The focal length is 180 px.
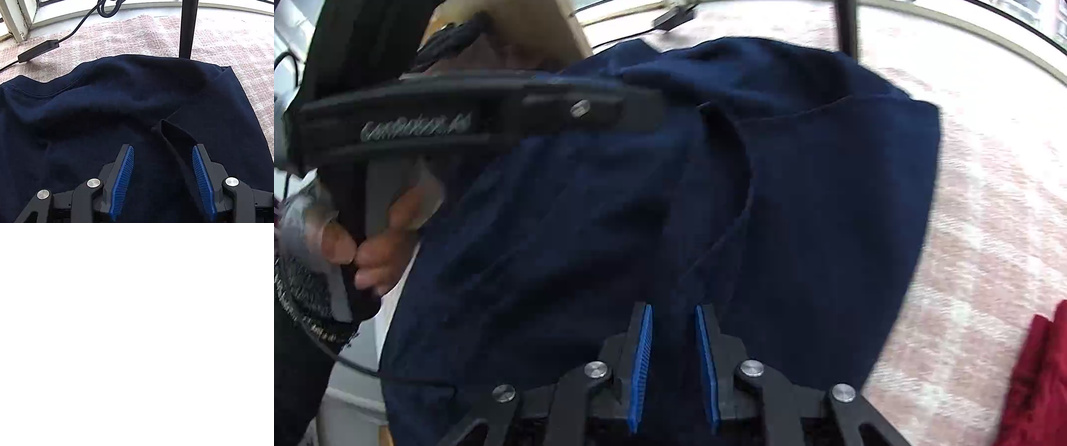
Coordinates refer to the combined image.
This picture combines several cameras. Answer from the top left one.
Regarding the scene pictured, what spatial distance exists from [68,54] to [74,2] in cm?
11.6

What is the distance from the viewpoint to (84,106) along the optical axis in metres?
0.174

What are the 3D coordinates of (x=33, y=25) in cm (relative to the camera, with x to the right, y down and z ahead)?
(-18.7, -14.3, 24.4)

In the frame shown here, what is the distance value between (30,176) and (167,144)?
0.147 meters

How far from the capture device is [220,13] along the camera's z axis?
0.296 m

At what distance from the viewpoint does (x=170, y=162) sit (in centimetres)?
16.0

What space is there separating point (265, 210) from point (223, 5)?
1.268 ft

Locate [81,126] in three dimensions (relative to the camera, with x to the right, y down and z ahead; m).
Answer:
(-0.057, 0.016, 0.174)

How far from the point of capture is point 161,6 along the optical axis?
0.923ft

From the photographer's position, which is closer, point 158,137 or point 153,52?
point 158,137

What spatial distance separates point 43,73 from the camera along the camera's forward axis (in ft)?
0.705

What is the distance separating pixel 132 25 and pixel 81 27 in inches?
3.27

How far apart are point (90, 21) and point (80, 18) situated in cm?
2.7

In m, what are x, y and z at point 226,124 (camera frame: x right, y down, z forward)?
(0.094, 0.015, 0.168)

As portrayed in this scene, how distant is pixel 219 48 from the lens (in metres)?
0.251

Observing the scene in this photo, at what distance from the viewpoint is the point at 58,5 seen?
0.250 m

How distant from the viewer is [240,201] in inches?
2.27

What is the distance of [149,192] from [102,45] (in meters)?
0.197

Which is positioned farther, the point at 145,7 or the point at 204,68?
the point at 145,7

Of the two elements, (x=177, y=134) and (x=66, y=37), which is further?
(x=66, y=37)

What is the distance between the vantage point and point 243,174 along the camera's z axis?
0.147 m
